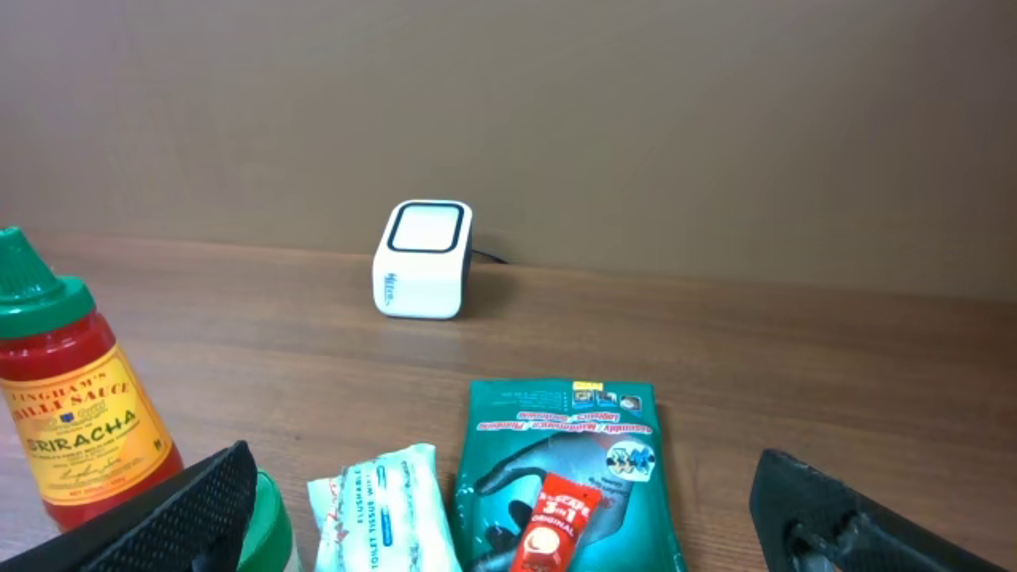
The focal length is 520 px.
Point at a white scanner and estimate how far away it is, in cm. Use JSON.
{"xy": [423, 259], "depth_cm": 50.5}
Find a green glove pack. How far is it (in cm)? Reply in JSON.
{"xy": [564, 461], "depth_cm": 31.8}
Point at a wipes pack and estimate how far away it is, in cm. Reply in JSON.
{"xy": [383, 509], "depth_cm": 27.0}
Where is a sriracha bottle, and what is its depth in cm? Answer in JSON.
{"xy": [72, 404], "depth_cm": 23.7}
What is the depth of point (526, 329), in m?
0.50
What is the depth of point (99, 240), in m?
0.71
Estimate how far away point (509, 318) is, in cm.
52.4
